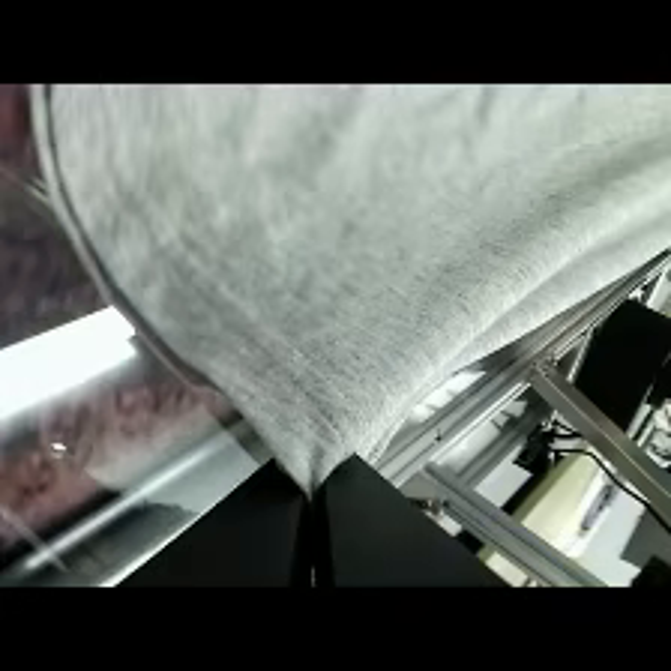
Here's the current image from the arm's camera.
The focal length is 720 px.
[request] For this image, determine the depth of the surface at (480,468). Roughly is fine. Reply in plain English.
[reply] Measured from the camera, the surface at (480,468) is 72 cm away.
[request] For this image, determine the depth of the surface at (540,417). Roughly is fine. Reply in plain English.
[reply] Measured from the camera, the surface at (540,417) is 80 cm away.
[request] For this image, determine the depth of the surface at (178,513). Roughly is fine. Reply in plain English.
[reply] Measured from the camera, the surface at (178,513) is 35 cm away.
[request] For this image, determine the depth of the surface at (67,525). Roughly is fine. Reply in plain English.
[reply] Measured from the camera, the surface at (67,525) is 29 cm away.
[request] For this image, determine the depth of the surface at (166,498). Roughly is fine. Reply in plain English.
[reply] Measured from the camera, the surface at (166,498) is 33 cm away.
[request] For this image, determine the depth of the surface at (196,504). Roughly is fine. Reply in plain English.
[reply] Measured from the camera, the surface at (196,504) is 35 cm away.
